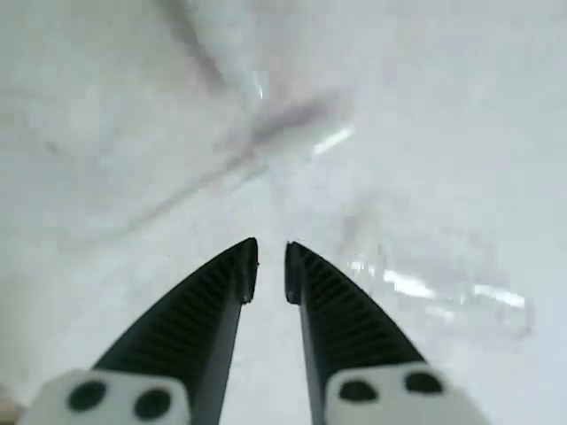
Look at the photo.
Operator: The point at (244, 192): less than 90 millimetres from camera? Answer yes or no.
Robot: No.
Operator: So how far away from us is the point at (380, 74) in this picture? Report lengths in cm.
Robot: 20.3 centimetres.
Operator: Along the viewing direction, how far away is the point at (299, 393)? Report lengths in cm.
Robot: 22.3 centimetres.
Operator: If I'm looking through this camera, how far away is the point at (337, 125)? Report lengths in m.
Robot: 0.203 metres.
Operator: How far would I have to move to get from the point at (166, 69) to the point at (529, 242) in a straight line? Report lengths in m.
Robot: 0.232 metres.
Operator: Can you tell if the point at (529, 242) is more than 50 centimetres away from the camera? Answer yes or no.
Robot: No.
